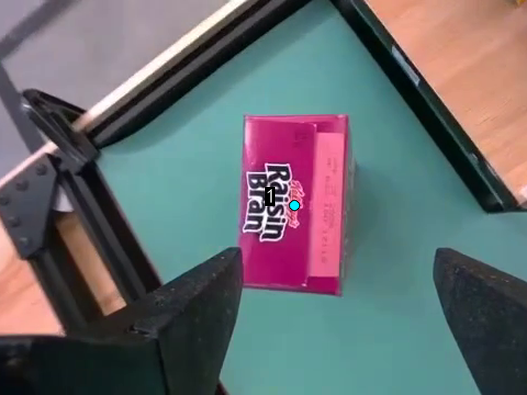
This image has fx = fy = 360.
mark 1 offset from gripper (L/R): left 1.5 cm
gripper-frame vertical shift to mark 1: up 0.7 cm
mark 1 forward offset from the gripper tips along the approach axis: 3.0 cm
